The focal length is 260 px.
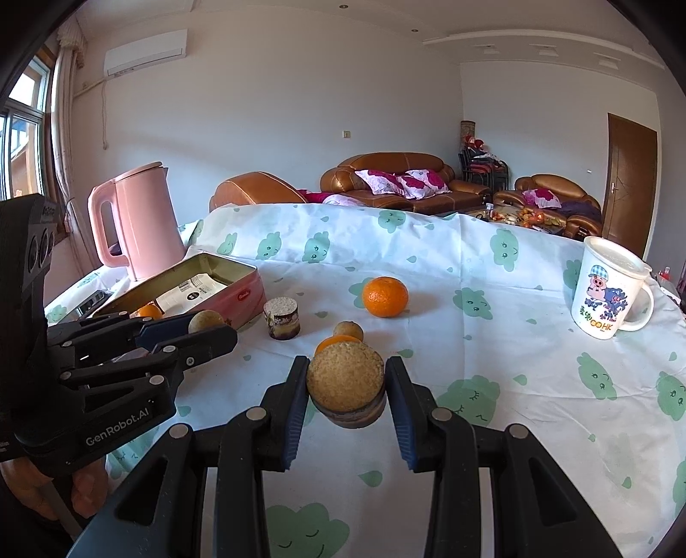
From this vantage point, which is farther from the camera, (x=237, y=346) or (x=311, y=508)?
(x=237, y=346)

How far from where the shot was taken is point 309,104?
2171mm

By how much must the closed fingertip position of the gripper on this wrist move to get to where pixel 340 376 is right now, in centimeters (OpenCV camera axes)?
(-0.3, -0.4, -2.7)

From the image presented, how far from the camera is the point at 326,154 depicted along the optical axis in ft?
8.33

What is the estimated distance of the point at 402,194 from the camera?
2366 millimetres

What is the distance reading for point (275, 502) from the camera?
11.5 centimetres

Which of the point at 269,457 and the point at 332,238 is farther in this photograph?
the point at 332,238

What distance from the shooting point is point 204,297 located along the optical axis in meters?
0.32

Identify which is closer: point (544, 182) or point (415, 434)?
point (415, 434)

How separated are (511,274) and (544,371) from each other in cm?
16.9

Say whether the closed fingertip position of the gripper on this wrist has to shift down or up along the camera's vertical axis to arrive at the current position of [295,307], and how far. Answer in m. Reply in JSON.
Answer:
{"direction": "up", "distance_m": 0.026}

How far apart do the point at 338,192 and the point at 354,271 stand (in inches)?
90.61

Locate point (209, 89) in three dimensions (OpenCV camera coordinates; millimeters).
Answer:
(-1224, -1834, 1561)

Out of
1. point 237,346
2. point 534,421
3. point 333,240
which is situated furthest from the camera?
point 333,240

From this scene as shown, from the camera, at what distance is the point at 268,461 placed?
0.06m

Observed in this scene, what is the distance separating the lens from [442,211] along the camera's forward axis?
8.148 feet

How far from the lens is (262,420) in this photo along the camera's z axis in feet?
0.23

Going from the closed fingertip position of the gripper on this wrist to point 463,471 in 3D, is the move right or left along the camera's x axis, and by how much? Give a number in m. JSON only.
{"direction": "right", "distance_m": 0.027}

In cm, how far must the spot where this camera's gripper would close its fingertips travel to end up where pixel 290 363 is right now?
10.4

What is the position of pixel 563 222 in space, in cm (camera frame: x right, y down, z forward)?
(228.9, -77.4, 199.8)

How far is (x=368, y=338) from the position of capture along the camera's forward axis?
24.1cm

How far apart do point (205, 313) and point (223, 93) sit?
8.477ft

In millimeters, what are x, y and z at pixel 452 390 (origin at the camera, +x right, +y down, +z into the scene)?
(81, 72, 179)

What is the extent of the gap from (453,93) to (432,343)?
473.9cm

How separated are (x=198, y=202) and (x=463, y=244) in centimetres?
237.5

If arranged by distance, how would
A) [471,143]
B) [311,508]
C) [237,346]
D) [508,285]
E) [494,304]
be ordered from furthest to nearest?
[471,143] > [508,285] > [494,304] > [237,346] > [311,508]

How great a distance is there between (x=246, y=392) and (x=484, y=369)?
0.644ft
